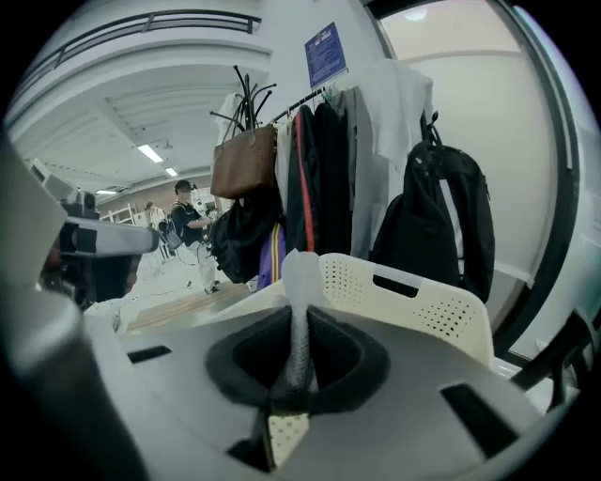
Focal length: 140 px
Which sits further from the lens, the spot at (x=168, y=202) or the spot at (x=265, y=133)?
the spot at (x=168, y=202)
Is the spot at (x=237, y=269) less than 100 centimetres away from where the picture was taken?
yes
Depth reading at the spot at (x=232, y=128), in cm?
59.4 centimetres
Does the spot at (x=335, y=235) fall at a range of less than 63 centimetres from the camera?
yes
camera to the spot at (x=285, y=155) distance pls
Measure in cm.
55.8 centimetres
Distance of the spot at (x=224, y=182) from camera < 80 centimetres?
yes
